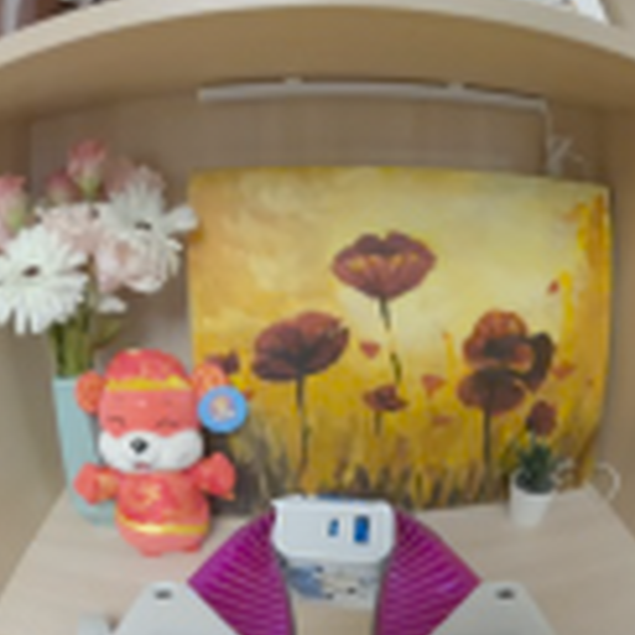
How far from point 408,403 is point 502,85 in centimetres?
36.8

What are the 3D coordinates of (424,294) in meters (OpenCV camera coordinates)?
(0.113, -0.025, 0.473)

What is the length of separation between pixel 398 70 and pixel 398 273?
213 mm

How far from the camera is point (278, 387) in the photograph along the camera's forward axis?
0.483 metres

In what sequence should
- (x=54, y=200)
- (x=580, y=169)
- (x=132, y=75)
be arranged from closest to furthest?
(x=132, y=75)
(x=54, y=200)
(x=580, y=169)

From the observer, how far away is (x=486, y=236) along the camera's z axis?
0.465 metres

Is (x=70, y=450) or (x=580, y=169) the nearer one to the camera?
(x=70, y=450)

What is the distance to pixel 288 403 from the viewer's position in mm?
484

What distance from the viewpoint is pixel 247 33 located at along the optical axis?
284mm

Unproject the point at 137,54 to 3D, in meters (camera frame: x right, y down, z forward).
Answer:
(-0.144, -0.210, 0.297)

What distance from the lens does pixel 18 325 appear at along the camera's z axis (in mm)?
338

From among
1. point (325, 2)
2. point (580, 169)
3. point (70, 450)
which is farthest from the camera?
point (580, 169)

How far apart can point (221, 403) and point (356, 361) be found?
0.486 ft

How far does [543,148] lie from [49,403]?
72.3 cm

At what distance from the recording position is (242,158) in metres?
0.488

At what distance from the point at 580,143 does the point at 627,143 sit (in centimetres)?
7.1

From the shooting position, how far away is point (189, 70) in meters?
0.375

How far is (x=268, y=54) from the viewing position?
346 millimetres

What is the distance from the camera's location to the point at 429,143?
0.488m

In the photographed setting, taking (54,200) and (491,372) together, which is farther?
(491,372)

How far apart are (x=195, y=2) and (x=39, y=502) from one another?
0.575 m

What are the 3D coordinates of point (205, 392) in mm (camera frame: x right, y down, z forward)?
(-114, 76, 450)

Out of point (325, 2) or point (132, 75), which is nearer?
point (325, 2)
